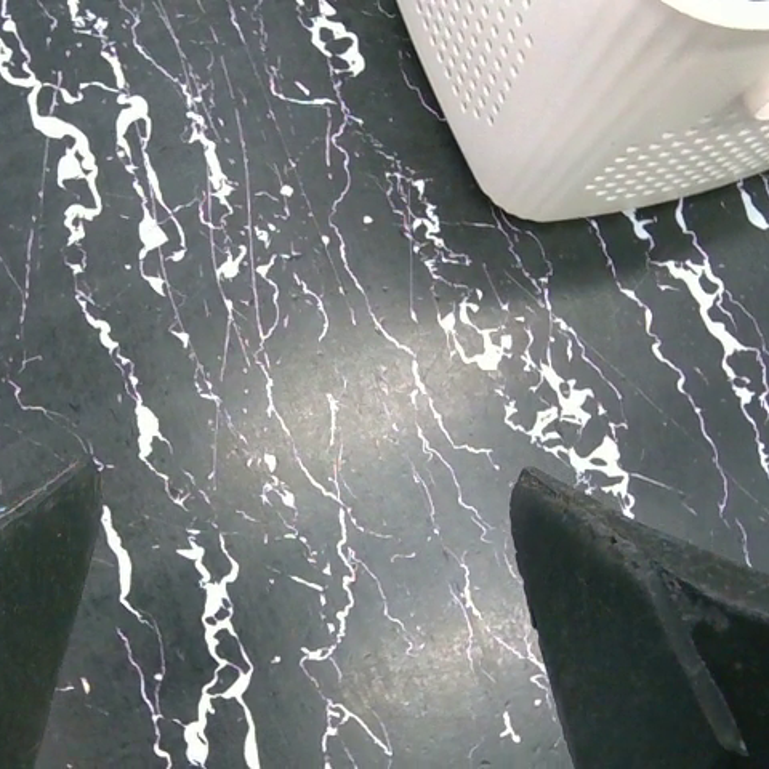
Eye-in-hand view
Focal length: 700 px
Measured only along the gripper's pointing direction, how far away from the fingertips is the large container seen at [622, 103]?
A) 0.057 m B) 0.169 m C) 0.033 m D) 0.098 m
B) 0.169 m

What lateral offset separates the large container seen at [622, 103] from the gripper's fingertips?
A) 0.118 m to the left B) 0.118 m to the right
B) 0.118 m to the right

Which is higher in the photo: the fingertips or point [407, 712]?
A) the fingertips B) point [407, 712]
A) the fingertips

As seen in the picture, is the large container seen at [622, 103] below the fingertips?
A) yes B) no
B) no

